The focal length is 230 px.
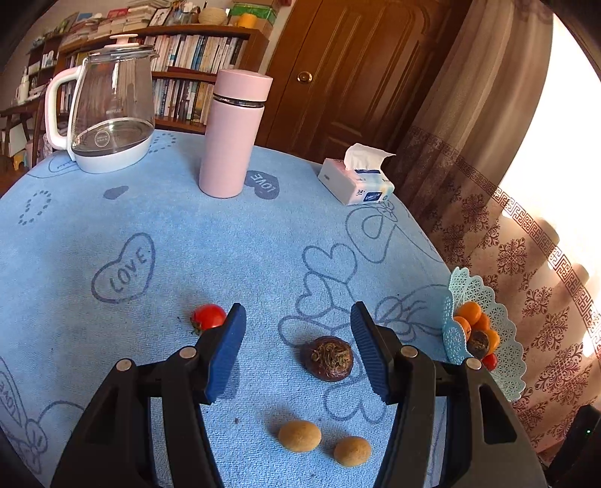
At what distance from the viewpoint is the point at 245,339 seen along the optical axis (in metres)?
0.169

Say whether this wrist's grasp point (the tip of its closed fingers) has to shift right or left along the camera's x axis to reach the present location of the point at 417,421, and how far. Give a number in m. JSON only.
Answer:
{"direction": "right", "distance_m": 0.032}

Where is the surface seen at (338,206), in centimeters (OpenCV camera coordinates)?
(6.6, -6.8, 36.9)

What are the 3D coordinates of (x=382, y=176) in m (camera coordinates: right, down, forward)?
(0.162, -0.137, 0.409)

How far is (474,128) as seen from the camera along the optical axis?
618mm

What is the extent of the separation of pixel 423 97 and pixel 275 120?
81.0cm

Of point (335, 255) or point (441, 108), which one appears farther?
point (441, 108)

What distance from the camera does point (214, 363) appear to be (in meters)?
0.070

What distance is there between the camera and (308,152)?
3.932ft

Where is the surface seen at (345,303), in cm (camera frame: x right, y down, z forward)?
(4.8, 5.7, 22.8)

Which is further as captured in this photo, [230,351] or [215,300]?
[215,300]

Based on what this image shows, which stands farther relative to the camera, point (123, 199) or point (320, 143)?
point (320, 143)

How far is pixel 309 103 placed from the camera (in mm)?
1029

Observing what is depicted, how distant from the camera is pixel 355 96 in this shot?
0.985 metres

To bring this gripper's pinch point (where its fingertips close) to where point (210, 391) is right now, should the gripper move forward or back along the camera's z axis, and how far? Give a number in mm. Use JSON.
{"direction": "back", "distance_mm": 69}

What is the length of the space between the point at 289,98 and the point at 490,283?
121.0cm

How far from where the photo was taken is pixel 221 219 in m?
0.253

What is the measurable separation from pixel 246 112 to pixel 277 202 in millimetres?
134

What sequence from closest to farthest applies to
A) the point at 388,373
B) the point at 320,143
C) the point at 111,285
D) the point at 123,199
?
1. the point at 388,373
2. the point at 111,285
3. the point at 123,199
4. the point at 320,143

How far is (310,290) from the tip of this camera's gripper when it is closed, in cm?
9.7

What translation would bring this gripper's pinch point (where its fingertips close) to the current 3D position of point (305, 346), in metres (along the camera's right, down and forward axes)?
(0.006, 0.048, 0.051)

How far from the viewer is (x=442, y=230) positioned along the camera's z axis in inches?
33.32

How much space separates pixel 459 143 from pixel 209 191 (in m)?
0.900

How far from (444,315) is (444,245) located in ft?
2.570

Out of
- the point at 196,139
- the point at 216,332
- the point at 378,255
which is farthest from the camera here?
the point at 196,139

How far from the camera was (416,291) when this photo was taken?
28.4 cm

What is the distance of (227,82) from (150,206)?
16.0cm
